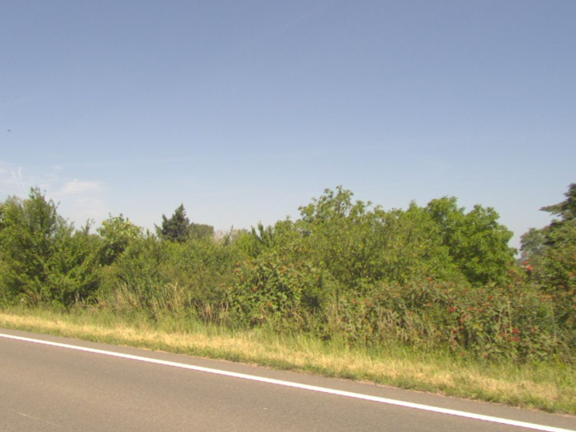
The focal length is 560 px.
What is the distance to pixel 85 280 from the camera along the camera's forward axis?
14.0m

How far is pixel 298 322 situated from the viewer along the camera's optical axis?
412 inches

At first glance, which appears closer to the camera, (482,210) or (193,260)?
(193,260)

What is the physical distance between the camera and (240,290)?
11.7m

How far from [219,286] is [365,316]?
3.22 meters

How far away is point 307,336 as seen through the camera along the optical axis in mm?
10326

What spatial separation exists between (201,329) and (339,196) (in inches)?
1228

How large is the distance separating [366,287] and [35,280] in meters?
8.50

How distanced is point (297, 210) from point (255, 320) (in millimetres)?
31551

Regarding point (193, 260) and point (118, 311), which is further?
point (193, 260)

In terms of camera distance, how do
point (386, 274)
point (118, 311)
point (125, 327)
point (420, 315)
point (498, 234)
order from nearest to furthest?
point (420, 315) < point (125, 327) < point (118, 311) < point (386, 274) < point (498, 234)

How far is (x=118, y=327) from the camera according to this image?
11.6m

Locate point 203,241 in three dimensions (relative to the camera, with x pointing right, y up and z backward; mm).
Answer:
(-2190, -646, -14367)

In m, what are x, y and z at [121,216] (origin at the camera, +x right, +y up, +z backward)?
(-8.23, -0.02, -27.07)

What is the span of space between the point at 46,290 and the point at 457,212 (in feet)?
131

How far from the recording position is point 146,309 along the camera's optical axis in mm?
12149

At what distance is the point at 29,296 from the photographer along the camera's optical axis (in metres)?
13.7

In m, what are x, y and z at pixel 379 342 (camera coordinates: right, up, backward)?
(1.46, -2.02, -9.52)

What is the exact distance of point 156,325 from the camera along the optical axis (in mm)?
10732

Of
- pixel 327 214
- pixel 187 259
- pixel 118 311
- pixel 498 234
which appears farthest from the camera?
pixel 498 234

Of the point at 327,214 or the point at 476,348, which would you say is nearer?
the point at 476,348

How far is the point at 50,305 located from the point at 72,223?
2.25 meters

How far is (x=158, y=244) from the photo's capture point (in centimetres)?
1575
